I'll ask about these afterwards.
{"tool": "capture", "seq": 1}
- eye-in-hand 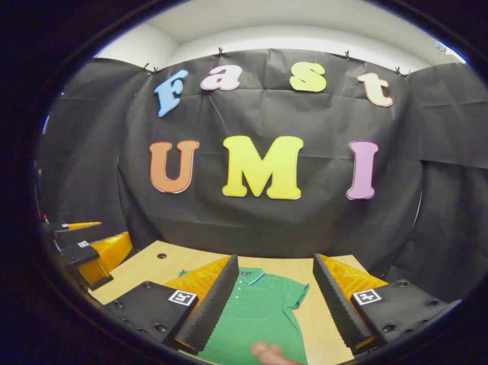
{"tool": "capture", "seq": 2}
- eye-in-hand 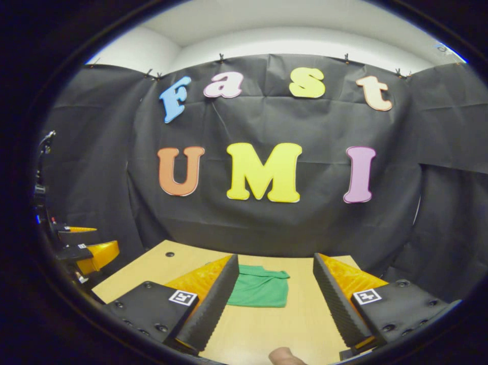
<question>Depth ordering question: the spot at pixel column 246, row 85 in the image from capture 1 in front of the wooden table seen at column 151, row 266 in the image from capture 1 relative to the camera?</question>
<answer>No.</answer>
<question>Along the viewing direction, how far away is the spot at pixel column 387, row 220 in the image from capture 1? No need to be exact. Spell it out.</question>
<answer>Sixty centimetres.</answer>
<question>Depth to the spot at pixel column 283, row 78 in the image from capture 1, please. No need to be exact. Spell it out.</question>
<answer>Sixty-nine centimetres.</answer>
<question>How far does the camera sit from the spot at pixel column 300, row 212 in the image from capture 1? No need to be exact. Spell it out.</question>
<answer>Sixty-nine centimetres.</answer>
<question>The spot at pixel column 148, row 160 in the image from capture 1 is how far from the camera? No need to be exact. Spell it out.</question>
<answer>Eighty-one centimetres.</answer>
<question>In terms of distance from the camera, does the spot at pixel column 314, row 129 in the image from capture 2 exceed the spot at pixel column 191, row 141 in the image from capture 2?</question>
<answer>No.</answer>
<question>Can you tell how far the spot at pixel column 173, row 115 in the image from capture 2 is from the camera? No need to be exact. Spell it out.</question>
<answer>Eighty-six centimetres.</answer>
